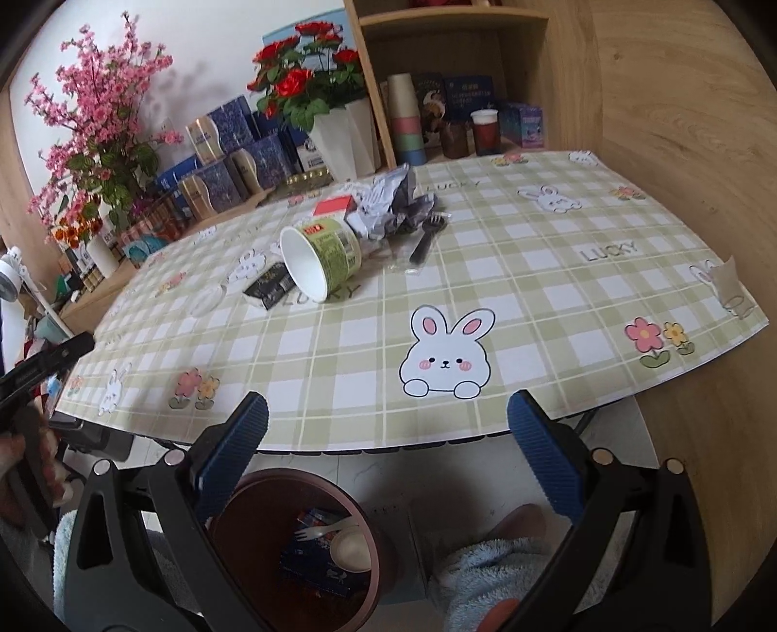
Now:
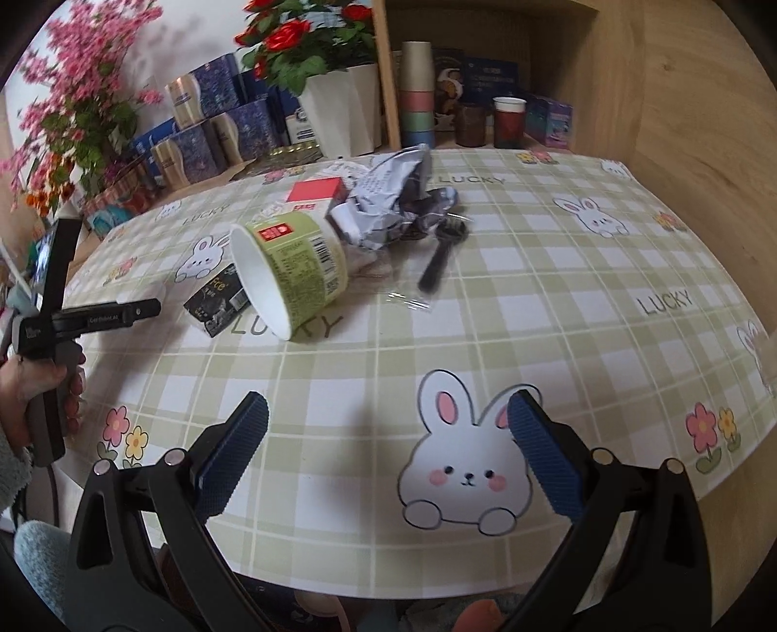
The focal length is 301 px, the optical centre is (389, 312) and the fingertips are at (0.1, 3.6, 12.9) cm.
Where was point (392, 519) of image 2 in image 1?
[396, 393]
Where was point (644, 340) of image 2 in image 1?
[583, 277]
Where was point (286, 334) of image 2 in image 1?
[323, 296]
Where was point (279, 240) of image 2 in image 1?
[316, 234]
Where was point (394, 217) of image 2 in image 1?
[389, 216]
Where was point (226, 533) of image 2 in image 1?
[282, 425]
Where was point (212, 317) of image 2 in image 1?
[268, 295]
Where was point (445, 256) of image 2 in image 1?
[428, 240]
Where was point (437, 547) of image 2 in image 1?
[427, 407]
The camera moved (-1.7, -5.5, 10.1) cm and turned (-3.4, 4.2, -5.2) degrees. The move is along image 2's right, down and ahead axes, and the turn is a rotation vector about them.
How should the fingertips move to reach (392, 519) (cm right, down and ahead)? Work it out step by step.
In image 1: (396, 393)
Lens distortion: too large to triangulate
Depth ≈ 12.3 cm
Right of the camera ≈ 0.1 cm
Down from the camera ≈ 10.3 cm
From the fingertips = (right, down, depth) − fingertips = (0.1, 10.3, 12.3) − (0.1, 3.6, 12.9) = (0.0, 6.7, -0.6) cm
If I closed now, would that point be between the fingertips? no
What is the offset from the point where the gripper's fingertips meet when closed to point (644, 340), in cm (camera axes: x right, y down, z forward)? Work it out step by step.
In image 1: (583, 277)
Lens distortion: too large to triangulate
Depth ≈ 16.9 cm
Right of the camera ≈ 19.8 cm
Down from the camera ≈ 2.2 cm
From the fingertips = (right, down, depth) − fingertips = (19.8, 2.2, 16.9) − (0.1, 3.6, 12.9) = (19.7, -1.4, 4.0) cm
If I closed now, would that point be between the fingertips? no
